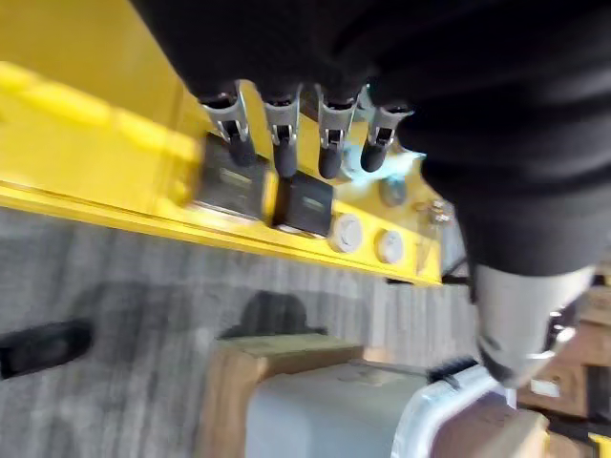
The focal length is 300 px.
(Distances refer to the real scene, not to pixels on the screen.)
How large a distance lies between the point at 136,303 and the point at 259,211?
30.9 cm

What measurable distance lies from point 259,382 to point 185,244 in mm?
320

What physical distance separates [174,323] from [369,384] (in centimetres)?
39.4

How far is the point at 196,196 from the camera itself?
15.92 inches

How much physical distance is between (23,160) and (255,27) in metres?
0.388

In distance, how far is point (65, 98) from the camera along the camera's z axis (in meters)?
0.343

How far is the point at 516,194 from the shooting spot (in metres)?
0.056

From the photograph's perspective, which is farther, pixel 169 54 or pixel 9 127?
pixel 9 127

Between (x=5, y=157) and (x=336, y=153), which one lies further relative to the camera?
(x=5, y=157)

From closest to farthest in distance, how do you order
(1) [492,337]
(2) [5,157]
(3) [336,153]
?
(1) [492,337] → (3) [336,153] → (2) [5,157]

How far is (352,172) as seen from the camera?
687 mm

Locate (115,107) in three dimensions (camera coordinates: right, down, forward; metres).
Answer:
(-0.246, -0.175, 0.377)

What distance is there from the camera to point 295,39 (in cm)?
6.3

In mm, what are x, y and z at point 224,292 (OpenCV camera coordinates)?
(-200, 106, 683)

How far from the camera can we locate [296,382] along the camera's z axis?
48.6 cm

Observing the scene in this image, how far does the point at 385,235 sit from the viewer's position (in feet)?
2.435

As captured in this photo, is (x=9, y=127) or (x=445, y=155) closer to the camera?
(x=445, y=155)

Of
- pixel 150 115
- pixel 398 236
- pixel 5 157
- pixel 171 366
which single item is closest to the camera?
pixel 5 157

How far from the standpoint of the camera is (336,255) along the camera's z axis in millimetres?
619

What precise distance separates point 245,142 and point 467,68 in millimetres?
115

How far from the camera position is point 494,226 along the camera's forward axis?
0.201ft

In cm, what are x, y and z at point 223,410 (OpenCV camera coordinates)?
(-16.2, 30.1, 54.9)

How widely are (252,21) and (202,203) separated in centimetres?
37.2
